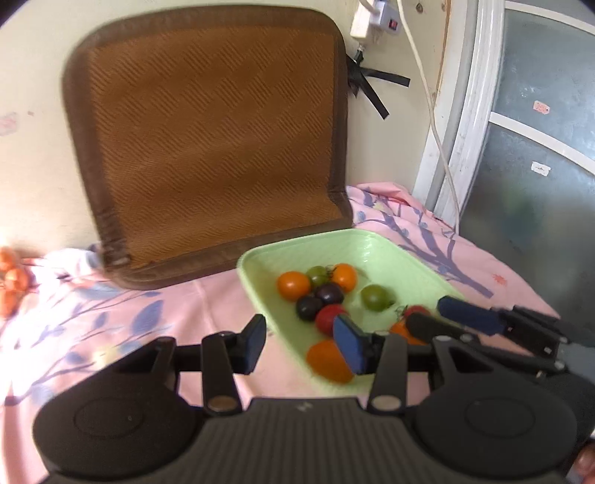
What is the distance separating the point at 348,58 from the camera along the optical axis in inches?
13.34

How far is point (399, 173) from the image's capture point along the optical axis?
0.56m

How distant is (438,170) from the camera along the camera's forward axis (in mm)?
551

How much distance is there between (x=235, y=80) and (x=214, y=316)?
27.2 cm

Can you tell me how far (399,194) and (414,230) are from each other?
109 mm

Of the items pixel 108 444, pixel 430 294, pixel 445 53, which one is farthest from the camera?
pixel 445 53

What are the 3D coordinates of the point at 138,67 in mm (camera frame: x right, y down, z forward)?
(-183, -209, 210)

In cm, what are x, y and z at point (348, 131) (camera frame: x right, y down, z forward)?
(7.4, -21.0, 43.1)

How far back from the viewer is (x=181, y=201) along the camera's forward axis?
334 millimetres

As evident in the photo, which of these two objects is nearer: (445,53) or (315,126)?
(315,126)

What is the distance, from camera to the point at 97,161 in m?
0.25

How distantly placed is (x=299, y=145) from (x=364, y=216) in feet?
0.52

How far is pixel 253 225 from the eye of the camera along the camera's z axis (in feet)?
1.25

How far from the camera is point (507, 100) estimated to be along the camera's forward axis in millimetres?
365

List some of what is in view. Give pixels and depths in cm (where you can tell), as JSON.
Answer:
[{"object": "red tomato", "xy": [329, 317]}, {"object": "light green tray", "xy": [335, 238], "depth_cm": 30.8}, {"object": "brown woven mat", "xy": [208, 149], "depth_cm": 31.3}]

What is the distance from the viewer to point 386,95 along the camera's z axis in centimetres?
42.6

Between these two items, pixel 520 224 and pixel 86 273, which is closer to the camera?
pixel 86 273

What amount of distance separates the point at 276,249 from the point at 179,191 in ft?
0.53
